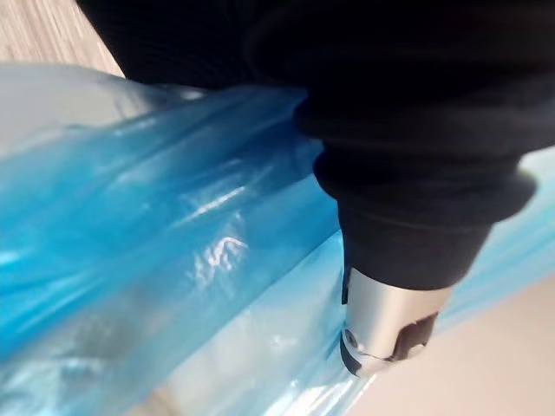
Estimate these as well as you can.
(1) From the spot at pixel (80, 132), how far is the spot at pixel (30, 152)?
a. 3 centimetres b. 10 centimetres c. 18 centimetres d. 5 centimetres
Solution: a. 3 centimetres
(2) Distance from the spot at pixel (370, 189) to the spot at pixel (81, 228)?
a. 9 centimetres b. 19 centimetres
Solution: b. 19 centimetres
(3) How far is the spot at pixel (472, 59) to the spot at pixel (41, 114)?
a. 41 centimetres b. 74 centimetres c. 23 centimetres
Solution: c. 23 centimetres
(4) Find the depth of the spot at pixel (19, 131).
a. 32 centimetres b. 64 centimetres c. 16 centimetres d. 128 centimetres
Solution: c. 16 centimetres
